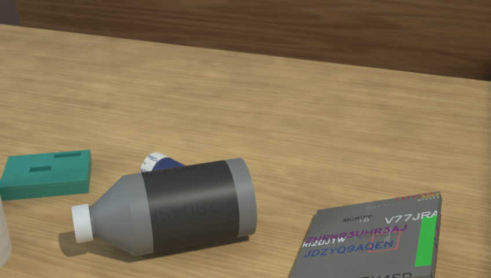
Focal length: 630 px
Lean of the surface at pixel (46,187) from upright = 0 degrees
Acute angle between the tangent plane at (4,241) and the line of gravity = 0 degrees
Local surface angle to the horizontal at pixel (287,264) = 0 degrees
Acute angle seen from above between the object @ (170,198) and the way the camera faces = 74 degrees
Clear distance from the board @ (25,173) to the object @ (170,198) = 7 cm
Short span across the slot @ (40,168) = 1 cm
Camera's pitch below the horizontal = 28 degrees
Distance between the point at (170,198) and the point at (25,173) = 20 cm
